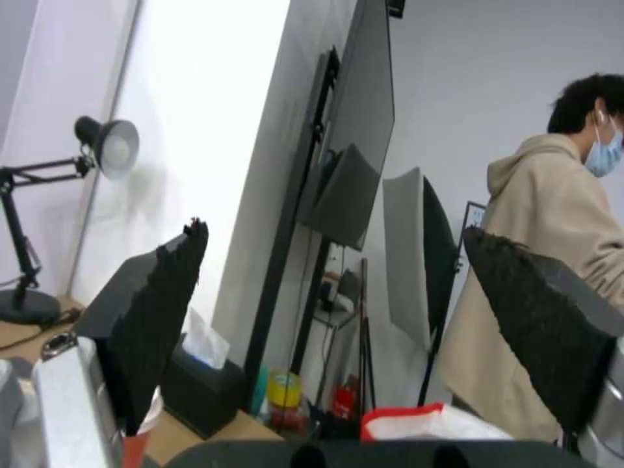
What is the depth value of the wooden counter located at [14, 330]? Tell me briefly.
29.6 inches from the camera.
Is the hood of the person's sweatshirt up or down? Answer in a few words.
Down, off the head
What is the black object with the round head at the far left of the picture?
It is a desk lamp with a jointed arm.
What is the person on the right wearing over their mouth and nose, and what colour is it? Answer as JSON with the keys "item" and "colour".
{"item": "face mask", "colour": "blue"}
